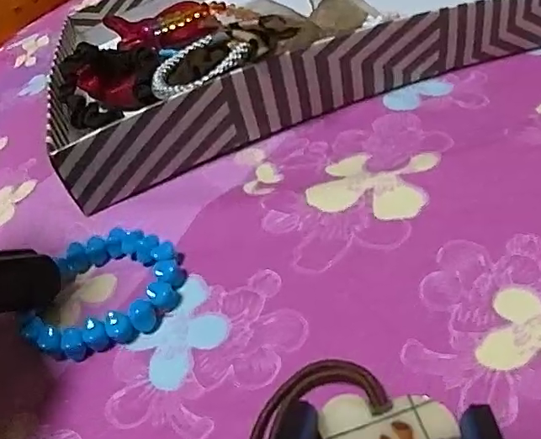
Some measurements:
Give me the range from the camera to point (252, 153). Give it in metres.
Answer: 0.224 metres
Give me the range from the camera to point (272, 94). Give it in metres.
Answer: 0.214 metres
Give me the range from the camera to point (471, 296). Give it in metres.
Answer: 0.144 metres
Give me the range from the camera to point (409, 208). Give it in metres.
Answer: 0.176 metres
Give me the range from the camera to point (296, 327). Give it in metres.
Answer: 0.153 metres
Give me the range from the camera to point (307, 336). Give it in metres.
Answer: 0.149 metres
